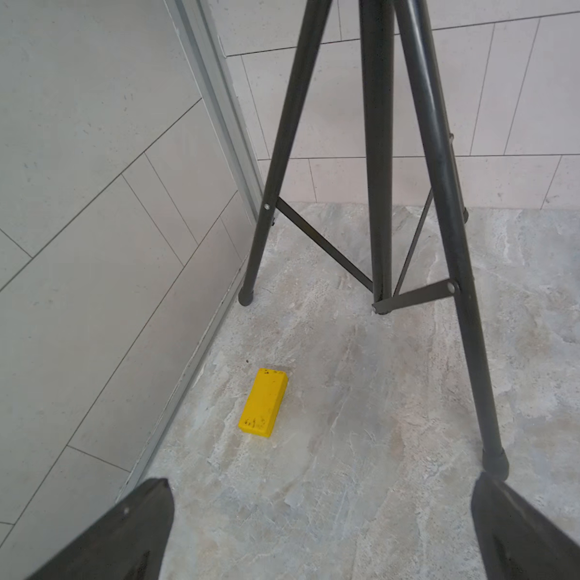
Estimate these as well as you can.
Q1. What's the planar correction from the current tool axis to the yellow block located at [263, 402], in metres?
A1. Aligning the claw with the yellow block located at [263, 402] in the end effector's frame takes 0.059 m left and 0.136 m down.

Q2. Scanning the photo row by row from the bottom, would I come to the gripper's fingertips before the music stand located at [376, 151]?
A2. Yes.

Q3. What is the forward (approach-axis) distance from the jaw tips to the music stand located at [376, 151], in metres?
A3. Roughly 0.194 m.

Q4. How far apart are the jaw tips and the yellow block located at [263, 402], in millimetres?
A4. The yellow block located at [263, 402] is 234 mm away.

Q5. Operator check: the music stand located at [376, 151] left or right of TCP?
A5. I'd say right.

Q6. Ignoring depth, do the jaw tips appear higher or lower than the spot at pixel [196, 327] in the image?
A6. In the image, the jaw tips appear lower than the spot at pixel [196, 327].

